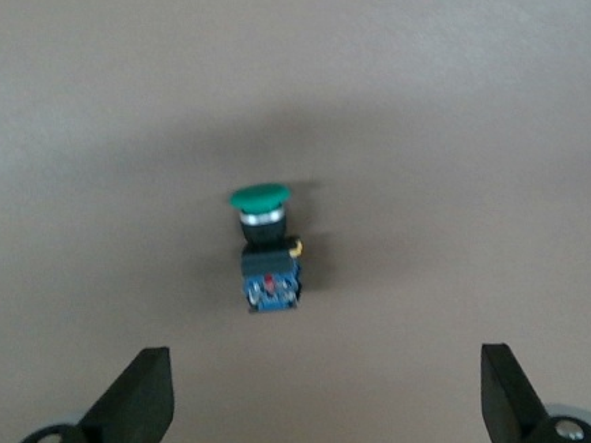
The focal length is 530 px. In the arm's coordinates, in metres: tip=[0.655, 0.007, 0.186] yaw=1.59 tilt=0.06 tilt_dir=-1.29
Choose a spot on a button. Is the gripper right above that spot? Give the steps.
Button: pixel (266, 250)
Spot straight below the gripper: (359, 212)
Offset right in the picture ≈ -0.059 m
Offset up in the picture ≈ -0.020 m
Picture right, in the arm's axes = (cos(yaw), sin(yaw)) = (cos(1.59), sin(1.59)) = (-0.019, 1.000)
Picture up, in the arm's axes = (-sin(yaw), cos(yaw)) = (-1.000, -0.019)
Move = offset right × picture right + offset up × picture up = -0.059 × (-0.019, 1.000) + (-0.020) × (-1.000, -0.019) = (0.021, -0.059) m
Goal = tip + move = (0.655, 0.007) + (0.021, -0.059) = (0.676, -0.052) m
Distance to move = √(0.021² + (-0.059)²) = 0.063 m
Lined up (within 0.02 m)? 0.063 ≥ 0.02, so no
